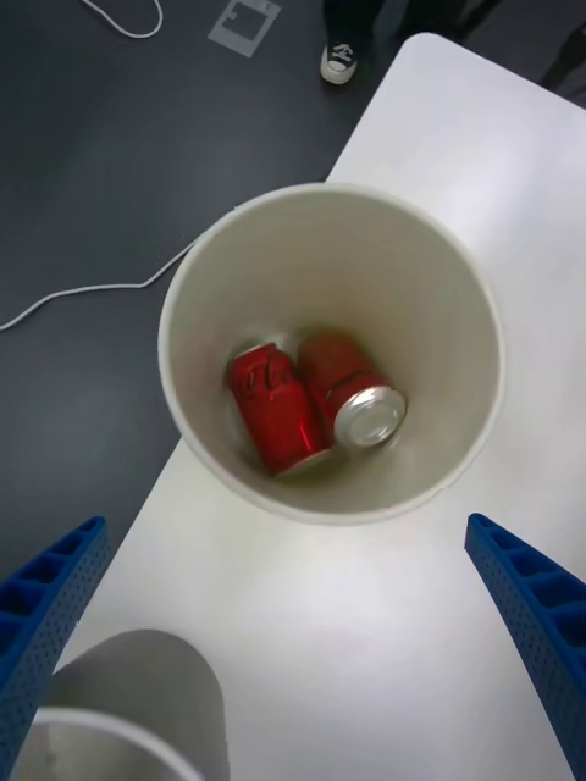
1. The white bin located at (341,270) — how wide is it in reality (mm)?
198 mm
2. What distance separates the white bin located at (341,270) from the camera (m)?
0.367 m
